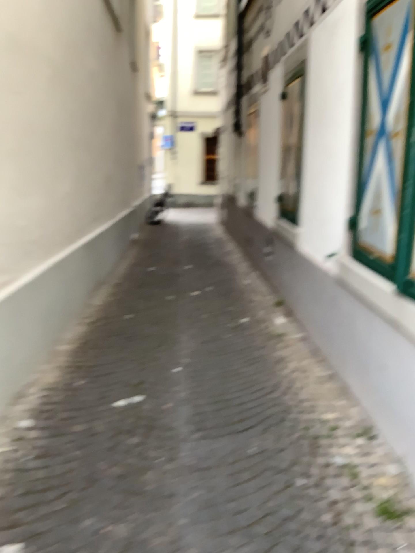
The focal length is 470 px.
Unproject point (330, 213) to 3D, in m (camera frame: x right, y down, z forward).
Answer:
(0.87, -0.43, 3.32)

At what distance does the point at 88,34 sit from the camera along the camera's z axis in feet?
15.6

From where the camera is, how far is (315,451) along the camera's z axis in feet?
8.05

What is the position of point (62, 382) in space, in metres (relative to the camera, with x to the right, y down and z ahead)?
(-0.99, 0.73, 3.16)

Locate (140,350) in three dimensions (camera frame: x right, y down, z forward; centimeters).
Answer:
(-56, 62, 385)

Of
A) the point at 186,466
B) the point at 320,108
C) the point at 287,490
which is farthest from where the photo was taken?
the point at 320,108

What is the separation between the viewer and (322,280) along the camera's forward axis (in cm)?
350

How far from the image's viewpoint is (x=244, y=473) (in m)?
2.31

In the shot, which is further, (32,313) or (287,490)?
(32,313)

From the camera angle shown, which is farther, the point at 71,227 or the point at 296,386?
the point at 71,227

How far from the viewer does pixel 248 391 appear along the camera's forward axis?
3.16m

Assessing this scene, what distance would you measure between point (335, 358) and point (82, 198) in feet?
9.62

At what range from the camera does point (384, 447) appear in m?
2.40

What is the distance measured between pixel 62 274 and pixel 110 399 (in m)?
1.41

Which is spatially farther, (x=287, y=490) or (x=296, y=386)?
(x=296, y=386)

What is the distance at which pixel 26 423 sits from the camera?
262 cm

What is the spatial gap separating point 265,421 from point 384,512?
2.94 feet

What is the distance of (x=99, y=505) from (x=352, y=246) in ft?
6.53

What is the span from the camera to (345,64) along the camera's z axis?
2.97 metres

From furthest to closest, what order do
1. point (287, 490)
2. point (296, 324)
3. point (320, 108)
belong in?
1. point (296, 324)
2. point (320, 108)
3. point (287, 490)

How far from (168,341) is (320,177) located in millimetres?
1862

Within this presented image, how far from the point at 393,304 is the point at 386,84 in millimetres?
1111

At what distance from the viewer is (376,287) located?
2.50 metres
